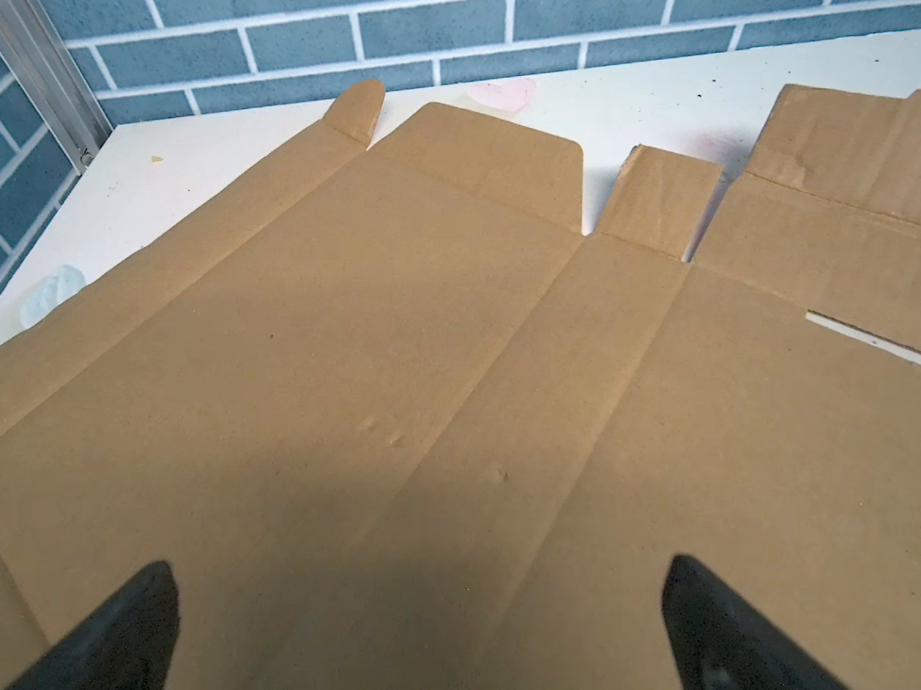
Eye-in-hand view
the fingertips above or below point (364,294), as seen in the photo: below
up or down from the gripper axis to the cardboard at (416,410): down
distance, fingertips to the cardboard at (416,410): 113 millimeters
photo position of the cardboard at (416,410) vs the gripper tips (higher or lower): higher
